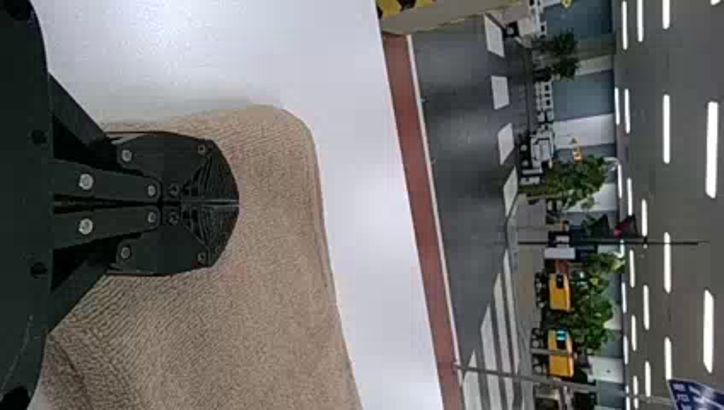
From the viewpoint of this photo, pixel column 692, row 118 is 217.9 in away.
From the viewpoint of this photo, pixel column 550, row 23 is 467.2 in away.
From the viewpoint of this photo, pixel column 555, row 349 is 276.9 in away.
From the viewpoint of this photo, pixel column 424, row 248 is 115.5 in away.
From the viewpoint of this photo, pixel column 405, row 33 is 100.7 in away.
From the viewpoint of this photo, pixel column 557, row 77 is 482.3 in away.
